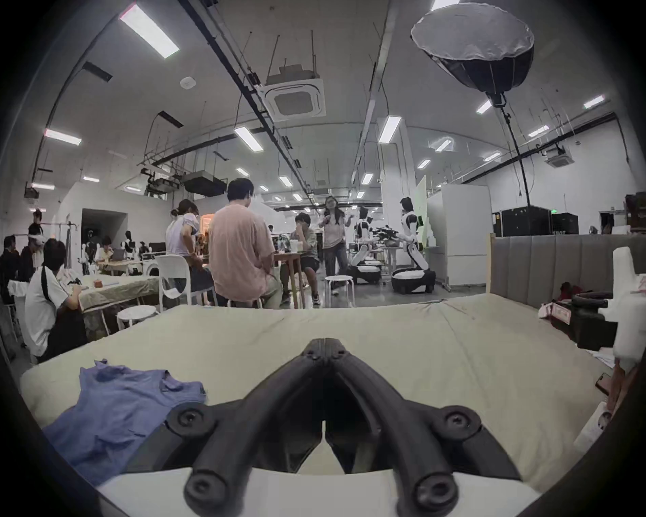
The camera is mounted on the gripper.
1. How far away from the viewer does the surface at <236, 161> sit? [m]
6.92 m.
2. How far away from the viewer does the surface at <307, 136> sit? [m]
6.14 m.
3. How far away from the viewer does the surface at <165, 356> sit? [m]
0.43 m.
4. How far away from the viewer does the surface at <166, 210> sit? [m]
5.62 m.
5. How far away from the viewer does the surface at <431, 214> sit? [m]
3.26 m.
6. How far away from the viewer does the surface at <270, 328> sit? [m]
0.73 m.
